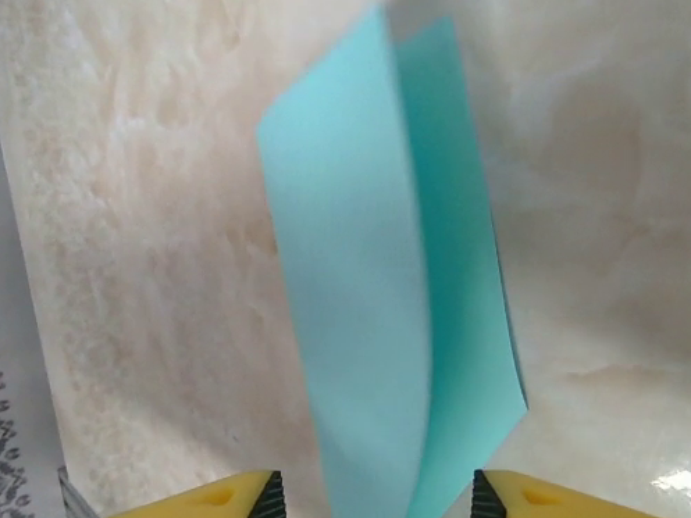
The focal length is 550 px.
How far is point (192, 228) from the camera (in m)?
0.260
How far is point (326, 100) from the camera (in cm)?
16.5
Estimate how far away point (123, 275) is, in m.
0.345
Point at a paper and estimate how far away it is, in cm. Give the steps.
Pixel: (380, 200)
Edges: (346, 36), (440, 516)
Span in pixels = sqrt((440 - 346)**2 + (516 - 36)**2) = 489 px
Real span ~ 14.6 cm
Depth = focal length * real span / span in pixels = 550 * 14.6 / 489 = 16.4 cm
